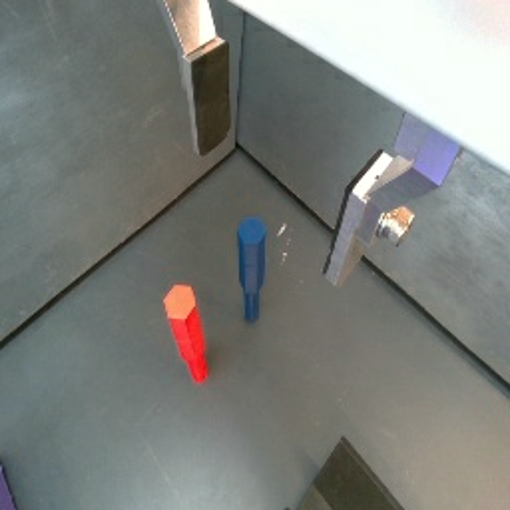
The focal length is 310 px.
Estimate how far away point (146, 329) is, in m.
0.317
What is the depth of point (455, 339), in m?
0.307
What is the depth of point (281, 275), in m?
0.348
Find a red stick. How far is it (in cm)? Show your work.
Pixel: (188, 331)
Edges: (173, 337), (202, 329)
Size in the image = √((202 - 173)² + (337 - 329)²) = 30 px
Real size ≈ 2.2 cm
Distance = focal length · real size / size in the image = 310 · 2.2 / 30 = 22.7 cm
